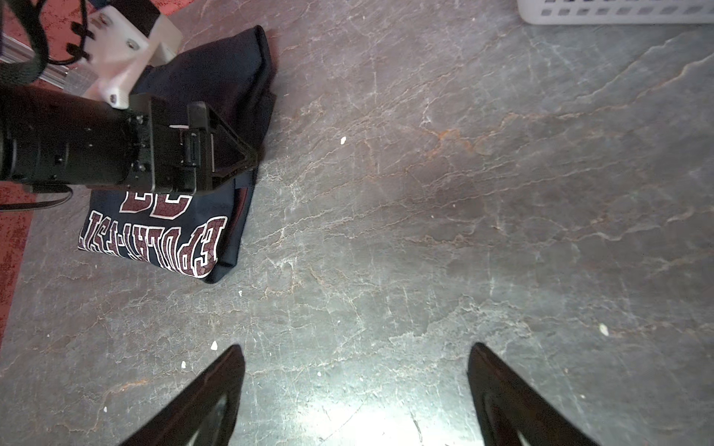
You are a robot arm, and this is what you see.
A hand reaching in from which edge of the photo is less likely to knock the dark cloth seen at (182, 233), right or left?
right
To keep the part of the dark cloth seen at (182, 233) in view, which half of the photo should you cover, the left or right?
right
